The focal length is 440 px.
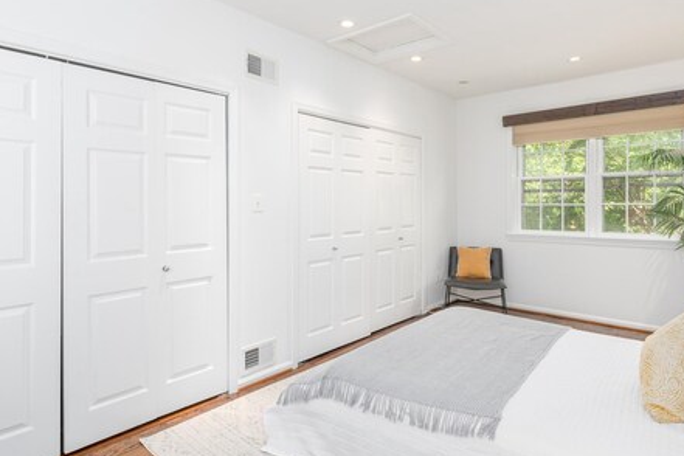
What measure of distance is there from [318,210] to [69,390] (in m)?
1.97

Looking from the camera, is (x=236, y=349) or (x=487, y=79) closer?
(x=236, y=349)

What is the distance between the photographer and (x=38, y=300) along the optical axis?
2.24 metres

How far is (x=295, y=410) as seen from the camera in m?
2.20

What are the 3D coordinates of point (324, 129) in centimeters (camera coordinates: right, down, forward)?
(-13, -83, 361)

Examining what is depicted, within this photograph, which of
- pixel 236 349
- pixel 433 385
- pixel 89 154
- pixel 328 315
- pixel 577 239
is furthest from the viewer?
pixel 577 239

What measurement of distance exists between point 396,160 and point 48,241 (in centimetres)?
299

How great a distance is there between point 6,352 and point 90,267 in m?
0.49

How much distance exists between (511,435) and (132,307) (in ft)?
6.78

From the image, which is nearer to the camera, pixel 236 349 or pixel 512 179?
pixel 236 349

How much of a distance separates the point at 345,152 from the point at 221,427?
2266 mm

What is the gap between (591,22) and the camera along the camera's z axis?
9.60ft

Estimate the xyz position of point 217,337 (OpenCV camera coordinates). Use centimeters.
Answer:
(-80, 70, 298)

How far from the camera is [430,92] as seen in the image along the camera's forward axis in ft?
15.7

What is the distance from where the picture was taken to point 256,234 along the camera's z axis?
3.14m

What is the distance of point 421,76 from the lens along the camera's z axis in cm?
433

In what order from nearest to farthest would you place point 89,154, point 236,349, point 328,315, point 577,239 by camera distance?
1. point 89,154
2. point 236,349
3. point 328,315
4. point 577,239

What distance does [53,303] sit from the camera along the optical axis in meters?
2.29

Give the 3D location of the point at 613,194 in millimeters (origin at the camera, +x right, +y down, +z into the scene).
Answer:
(2768, -344, 4227)

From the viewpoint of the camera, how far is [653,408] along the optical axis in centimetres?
156

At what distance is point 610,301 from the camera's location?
425 centimetres

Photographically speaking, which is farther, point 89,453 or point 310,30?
point 310,30

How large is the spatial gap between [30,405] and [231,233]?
1323 millimetres
